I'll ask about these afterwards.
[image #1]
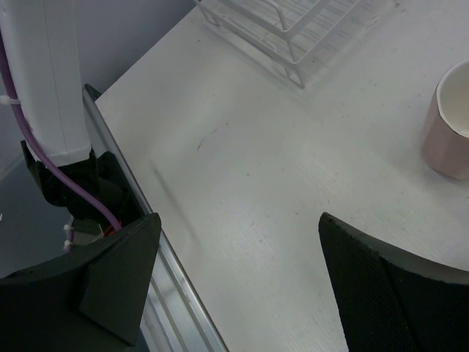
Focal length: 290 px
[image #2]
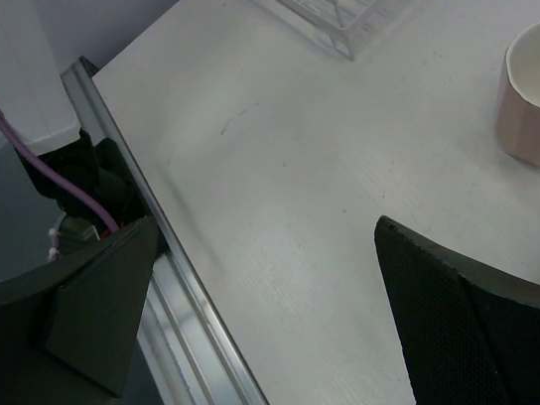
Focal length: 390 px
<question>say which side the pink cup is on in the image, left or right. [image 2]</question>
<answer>Right.</answer>
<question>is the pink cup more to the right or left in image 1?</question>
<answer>Right.</answer>
